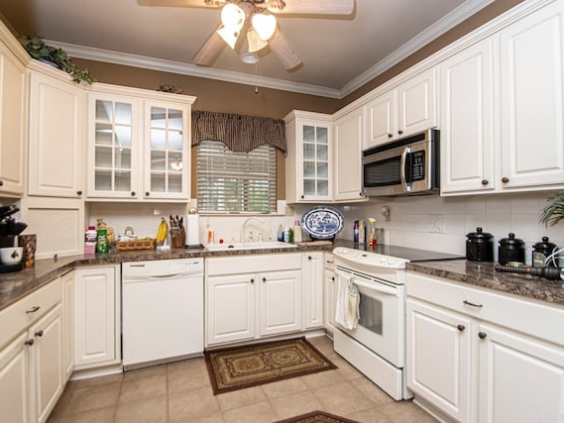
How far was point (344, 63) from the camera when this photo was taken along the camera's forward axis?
3.17 meters

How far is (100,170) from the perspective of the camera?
8.45 feet

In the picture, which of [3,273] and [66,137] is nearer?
[3,273]

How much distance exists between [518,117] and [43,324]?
285 centimetres

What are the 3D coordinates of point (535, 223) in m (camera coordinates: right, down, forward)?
(1.52, 0.07, 1.95)

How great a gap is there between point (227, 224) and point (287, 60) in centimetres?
168

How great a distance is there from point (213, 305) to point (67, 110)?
1.90 m

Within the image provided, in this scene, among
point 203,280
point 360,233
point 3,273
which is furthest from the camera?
point 360,233

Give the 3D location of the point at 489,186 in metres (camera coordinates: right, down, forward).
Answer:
(1.23, -0.15, 1.92)

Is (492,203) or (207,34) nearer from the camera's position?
(492,203)

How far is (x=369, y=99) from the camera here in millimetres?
2829

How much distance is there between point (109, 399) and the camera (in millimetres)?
2058

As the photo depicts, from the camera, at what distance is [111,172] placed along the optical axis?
2.61m

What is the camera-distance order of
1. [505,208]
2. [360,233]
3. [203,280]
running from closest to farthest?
1. [505,208]
2. [203,280]
3. [360,233]

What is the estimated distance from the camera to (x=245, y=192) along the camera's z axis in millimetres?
3396

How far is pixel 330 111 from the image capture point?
3.87 meters

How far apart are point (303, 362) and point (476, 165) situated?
6.24 ft

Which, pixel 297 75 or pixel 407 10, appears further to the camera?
pixel 297 75

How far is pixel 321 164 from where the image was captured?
3.45 metres

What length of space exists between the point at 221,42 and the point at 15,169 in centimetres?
157

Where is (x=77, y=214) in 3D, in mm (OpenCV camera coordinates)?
(-1613, 23, 2446)

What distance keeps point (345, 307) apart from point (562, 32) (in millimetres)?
2045

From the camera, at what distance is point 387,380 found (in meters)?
2.14
